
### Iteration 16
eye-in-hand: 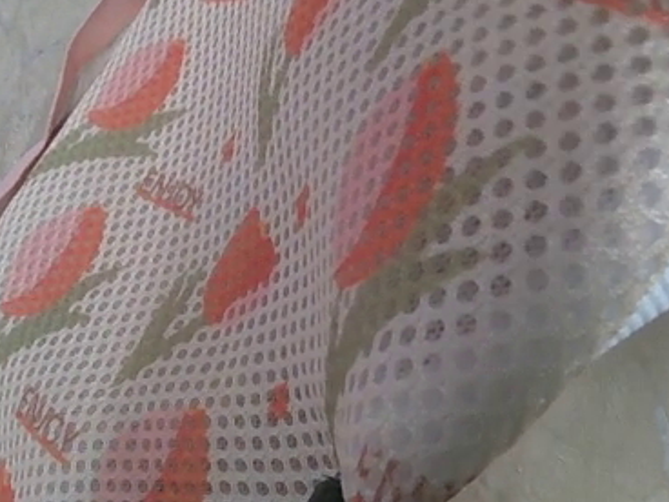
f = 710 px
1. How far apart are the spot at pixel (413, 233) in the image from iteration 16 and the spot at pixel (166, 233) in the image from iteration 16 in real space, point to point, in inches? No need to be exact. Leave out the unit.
3

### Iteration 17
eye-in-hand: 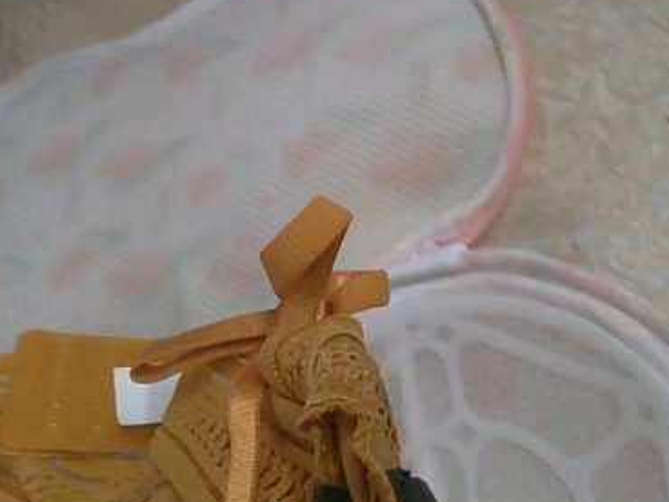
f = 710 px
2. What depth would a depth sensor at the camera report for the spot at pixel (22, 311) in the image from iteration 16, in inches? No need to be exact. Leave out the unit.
6
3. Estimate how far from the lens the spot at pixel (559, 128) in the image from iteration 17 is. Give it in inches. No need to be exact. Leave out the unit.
10

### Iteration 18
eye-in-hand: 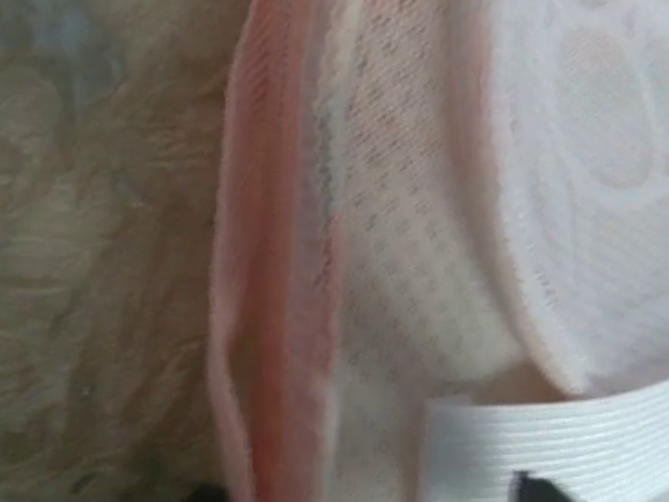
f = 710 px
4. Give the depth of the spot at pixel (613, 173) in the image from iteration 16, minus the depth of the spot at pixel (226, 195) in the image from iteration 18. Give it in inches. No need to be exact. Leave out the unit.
-1

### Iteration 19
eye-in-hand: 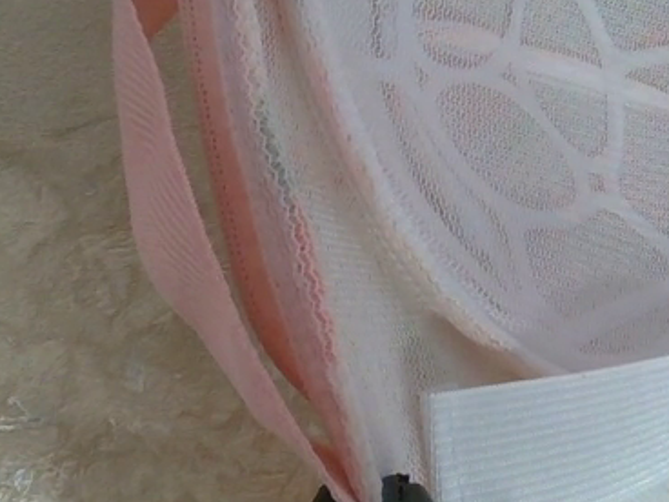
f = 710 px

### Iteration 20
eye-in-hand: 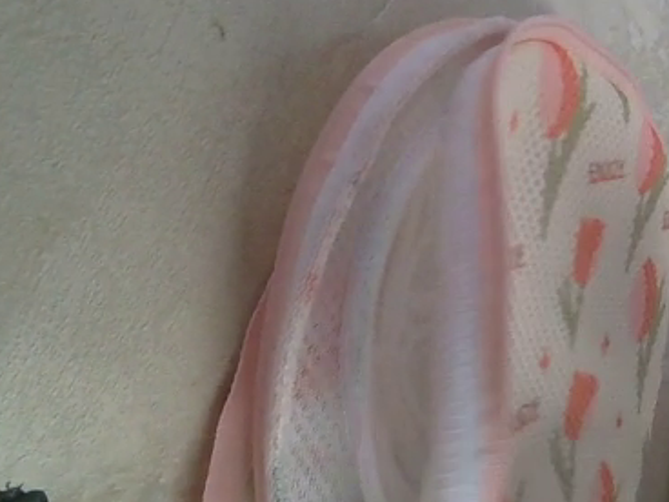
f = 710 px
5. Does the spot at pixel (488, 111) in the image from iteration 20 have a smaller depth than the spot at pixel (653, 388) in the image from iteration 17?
Yes.
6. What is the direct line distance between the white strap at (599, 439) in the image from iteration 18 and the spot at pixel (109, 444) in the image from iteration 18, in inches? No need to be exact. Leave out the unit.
3
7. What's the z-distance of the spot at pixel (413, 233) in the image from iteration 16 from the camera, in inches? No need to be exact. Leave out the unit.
3
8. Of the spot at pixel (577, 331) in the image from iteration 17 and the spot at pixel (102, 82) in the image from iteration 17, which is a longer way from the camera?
spot at pixel (102, 82) in the image from iteration 17
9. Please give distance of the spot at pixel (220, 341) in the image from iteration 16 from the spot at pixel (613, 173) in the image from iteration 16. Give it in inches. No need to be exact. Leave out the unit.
3
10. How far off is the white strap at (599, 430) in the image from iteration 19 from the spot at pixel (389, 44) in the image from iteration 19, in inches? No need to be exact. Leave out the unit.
4
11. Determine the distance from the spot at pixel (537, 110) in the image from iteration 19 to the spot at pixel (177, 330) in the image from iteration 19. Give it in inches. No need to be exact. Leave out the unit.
4
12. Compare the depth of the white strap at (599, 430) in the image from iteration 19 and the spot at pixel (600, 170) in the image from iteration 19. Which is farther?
spot at pixel (600, 170) in the image from iteration 19
